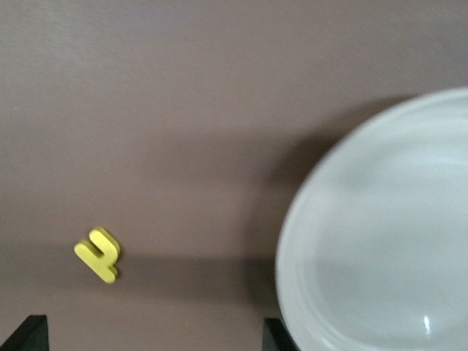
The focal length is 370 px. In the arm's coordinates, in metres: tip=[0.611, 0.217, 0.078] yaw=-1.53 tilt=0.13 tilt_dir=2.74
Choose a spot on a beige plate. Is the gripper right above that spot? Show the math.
Beige plate: at (388, 247)
Where the gripper would land: (171, 254)
Gap right in the image: about 0.136 m
Gap up in the image: about 0.008 m
Image right, in the arm's axes = (cos(yaw), sin(yaw)) = (cos(-1.53), sin(-1.53)) = (0.041, -0.999)
Image up, in the arm's axes = (-sin(yaw), cos(yaw)) = (0.999, 0.041)
Move = gap right * image right + gap up * image up = 0.136 * (0.041, -0.999) + 0.008 * (0.999, 0.041) = (0.014, -0.136) m
Goal = tip + move = (0.611, 0.217) + (0.014, -0.136) = (0.625, 0.081) m
Length of the move = sqrt(0.014^2 + (-0.136)^2) = 0.137 m
Lined up (within 0.02 m)? 0.137 >= 0.02, so no
